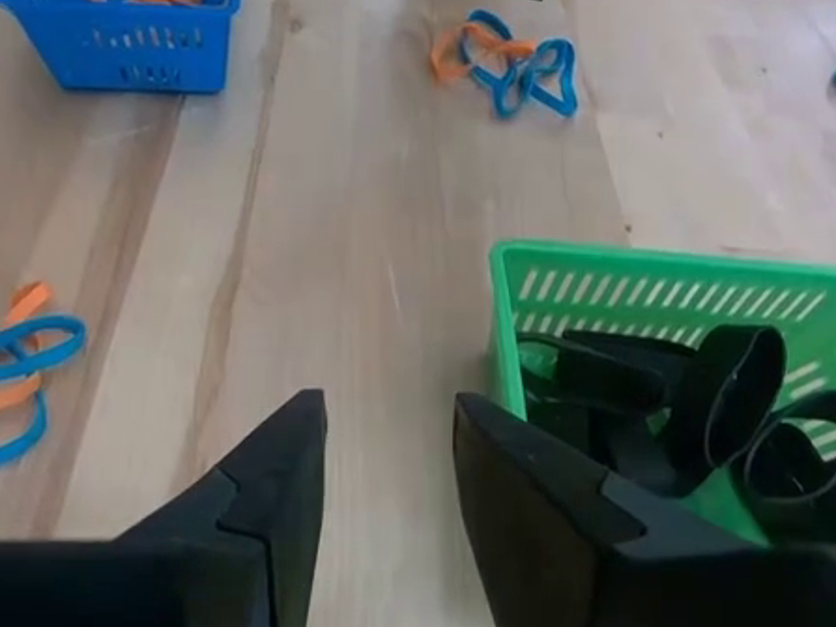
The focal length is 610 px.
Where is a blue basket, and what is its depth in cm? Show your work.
Location: (118, 45)
Opposite edges: (27, 32), (229, 32)
Apparent size = 229 - 27 = 202 px
Actual size ~ 9.7 cm
Distance = focal length * actual size / apparent size = 610 * 9.7 / 202 = 29.3 cm
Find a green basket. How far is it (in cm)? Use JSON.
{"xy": [646, 292], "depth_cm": 23.0}
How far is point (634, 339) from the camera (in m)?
0.239
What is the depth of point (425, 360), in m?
0.252
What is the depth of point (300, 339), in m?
0.253
